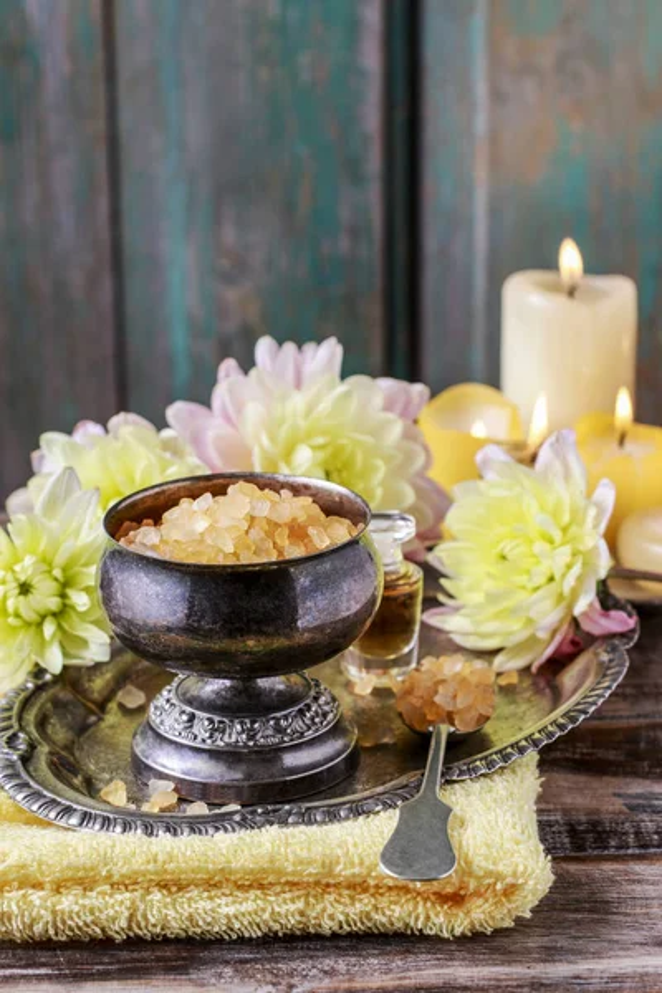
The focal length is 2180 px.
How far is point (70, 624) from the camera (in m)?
0.69
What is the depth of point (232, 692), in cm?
65.7
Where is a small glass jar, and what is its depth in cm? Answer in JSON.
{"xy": [393, 609], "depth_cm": 72.5}
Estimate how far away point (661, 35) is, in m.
1.17
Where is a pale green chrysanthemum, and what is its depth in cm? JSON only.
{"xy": [527, 556], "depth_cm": 72.6}
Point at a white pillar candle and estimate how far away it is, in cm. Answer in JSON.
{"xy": [568, 340], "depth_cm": 90.9}
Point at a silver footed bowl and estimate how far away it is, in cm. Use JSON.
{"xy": [242, 649], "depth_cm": 62.8}
